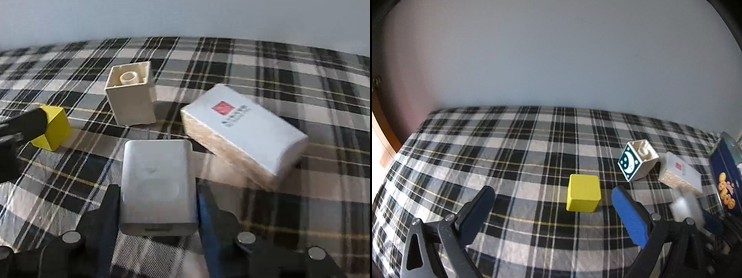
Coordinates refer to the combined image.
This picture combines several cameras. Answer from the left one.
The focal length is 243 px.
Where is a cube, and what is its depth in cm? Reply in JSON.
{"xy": [56, 130], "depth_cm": 18.7}
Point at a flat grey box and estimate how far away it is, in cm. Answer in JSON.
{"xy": [156, 185], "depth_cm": 11.1}
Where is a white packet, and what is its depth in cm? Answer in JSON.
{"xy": [245, 130], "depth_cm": 14.1}
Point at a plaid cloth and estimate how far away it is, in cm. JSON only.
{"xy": [292, 62], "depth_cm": 22.5}
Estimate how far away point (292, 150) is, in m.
0.126
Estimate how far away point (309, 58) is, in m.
0.226
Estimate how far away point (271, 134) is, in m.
0.134
